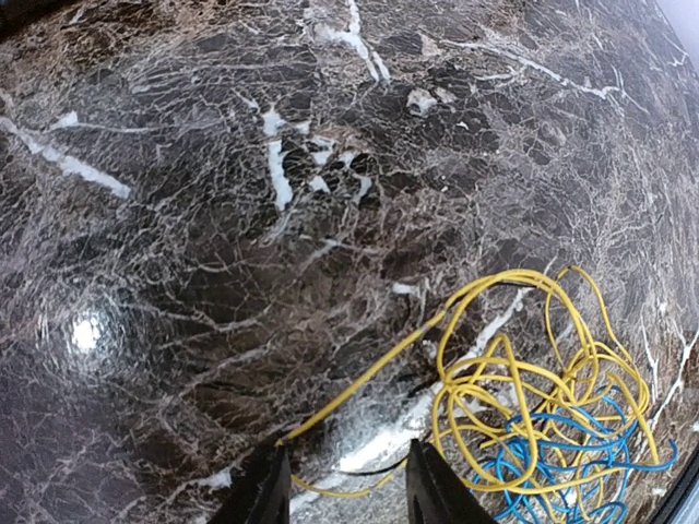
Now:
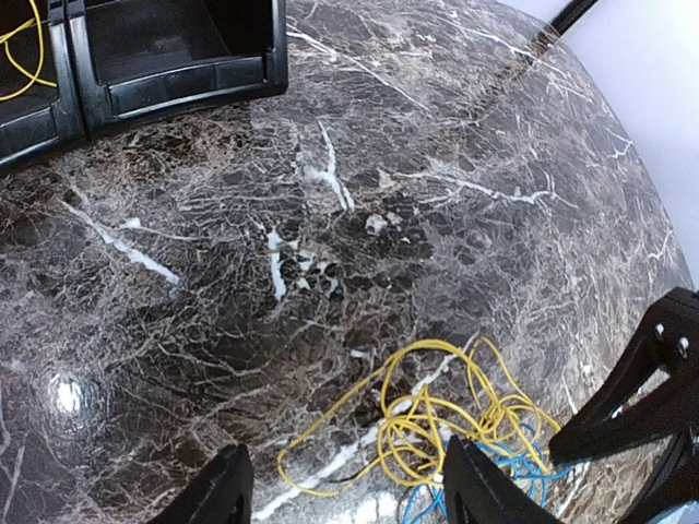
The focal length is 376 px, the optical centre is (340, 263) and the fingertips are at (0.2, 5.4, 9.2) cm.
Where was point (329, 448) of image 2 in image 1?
[363, 430]
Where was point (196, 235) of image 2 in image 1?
[155, 124]
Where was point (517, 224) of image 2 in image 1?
[591, 120]
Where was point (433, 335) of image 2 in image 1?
[505, 260]
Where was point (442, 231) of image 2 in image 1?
[508, 118]
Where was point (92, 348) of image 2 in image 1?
[17, 306]
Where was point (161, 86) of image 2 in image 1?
out of view
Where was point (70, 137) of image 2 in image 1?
out of view
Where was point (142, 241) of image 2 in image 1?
[79, 143]
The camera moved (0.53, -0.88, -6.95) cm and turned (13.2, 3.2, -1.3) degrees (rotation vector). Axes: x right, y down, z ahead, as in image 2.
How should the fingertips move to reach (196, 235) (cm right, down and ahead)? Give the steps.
In image 1: (155, 124)
Lens distortion: too large to triangulate
Depth ≈ 19.1 cm
Right of the camera ≈ -7.7 cm
Down from the camera ≈ -1.5 cm
Offset = (right, down, depth) − fingertips = (-7.7, -1.5, 19.1) − (0.2, 5.4, 9.2) = (-7.9, -6.9, 9.9) cm
If I closed now, would that point be between the fingertips? no
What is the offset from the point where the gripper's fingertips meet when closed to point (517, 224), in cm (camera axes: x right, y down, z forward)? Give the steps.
In image 1: (591, 120)
Lens distortion: too large to triangulate
Depth ≈ 28.7 cm
Right of the camera ≈ 14.7 cm
Down from the camera ≈ -3.2 cm
Offset = (right, down, depth) − fingertips = (14.7, -3.2, 28.7) − (0.2, 5.4, 9.2) = (14.5, -8.6, 19.5) cm
If I closed now, would that point be between the fingertips? no
